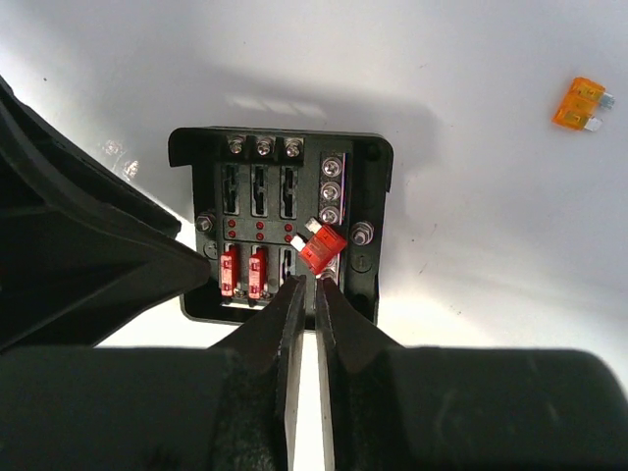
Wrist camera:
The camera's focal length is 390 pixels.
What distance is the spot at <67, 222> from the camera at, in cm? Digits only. 10.7
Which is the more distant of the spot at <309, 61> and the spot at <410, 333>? spot at <410, 333>
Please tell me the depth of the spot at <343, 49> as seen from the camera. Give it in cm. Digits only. 16.6
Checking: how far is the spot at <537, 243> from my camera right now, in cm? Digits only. 18.0
